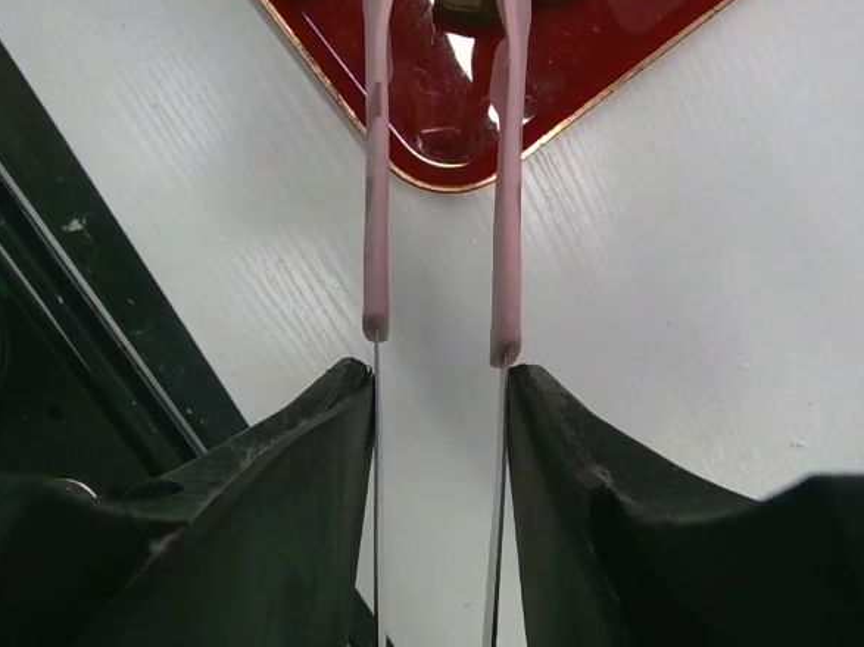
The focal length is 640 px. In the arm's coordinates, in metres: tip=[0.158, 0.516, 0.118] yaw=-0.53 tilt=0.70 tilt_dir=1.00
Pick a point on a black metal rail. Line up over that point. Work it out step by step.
Black metal rail: at (52, 288)
Going straight down, the gripper lands at: (433, 293)
Error right in the picture ≈ -0.147 m
Error up in the picture ≈ 0.001 m
Picture right, in the arm's axes = (cos(yaw), sin(yaw)) = (cos(-0.53), sin(-0.53)) = (0.863, -0.506)
Picture up, in the arm's axes = (-sin(yaw), cos(yaw)) = (0.506, 0.863)
Move = error right · picture right + error up · picture up = -0.147 · (0.863, -0.506) + 0.001 · (0.506, 0.863) = (-0.126, 0.075) m
Target = tip + move = (0.158, 0.516) + (-0.126, 0.075) = (0.032, 0.591) m
Length of the move = √((-0.126)² + 0.075²) = 0.147 m
Lined up before the move (within 0.02 m)? 0.147 ≥ 0.02, so no
